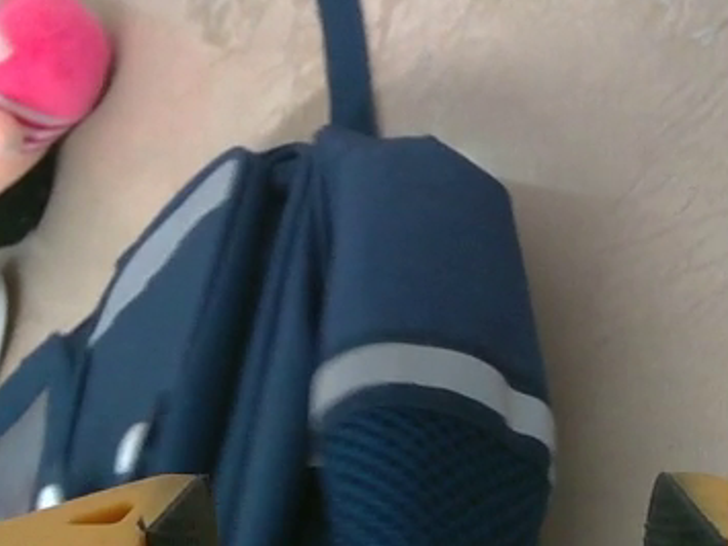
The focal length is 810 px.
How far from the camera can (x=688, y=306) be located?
0.21 meters

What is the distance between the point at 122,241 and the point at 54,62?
0.355 feet

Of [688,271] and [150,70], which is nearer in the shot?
[688,271]

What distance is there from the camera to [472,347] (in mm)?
182

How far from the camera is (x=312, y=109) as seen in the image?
1.116 ft

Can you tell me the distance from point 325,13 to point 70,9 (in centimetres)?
20.3

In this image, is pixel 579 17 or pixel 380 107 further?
pixel 380 107

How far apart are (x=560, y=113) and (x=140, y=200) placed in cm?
27.1

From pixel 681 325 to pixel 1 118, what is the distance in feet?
1.31

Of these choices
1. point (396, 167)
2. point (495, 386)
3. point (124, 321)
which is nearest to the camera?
point (495, 386)

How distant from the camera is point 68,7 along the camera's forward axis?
47.1cm

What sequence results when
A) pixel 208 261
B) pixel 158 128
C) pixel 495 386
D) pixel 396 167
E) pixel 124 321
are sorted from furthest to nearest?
1. pixel 158 128
2. pixel 124 321
3. pixel 208 261
4. pixel 396 167
5. pixel 495 386

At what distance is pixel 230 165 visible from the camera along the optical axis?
271 millimetres

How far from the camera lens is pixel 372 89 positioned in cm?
31.3

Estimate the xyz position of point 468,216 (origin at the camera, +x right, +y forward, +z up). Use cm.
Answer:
(2.7, 20.5, 1.5)

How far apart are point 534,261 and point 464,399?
8.3 centimetres

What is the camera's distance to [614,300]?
0.732ft

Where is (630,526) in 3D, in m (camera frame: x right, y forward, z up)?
(0.071, 0.212, -0.067)

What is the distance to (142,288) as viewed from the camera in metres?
0.30

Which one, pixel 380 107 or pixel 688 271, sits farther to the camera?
pixel 380 107

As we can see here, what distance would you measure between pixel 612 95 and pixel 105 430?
19.9 cm

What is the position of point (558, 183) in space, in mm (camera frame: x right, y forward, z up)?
(60, 242, 27)

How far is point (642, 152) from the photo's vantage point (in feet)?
0.73
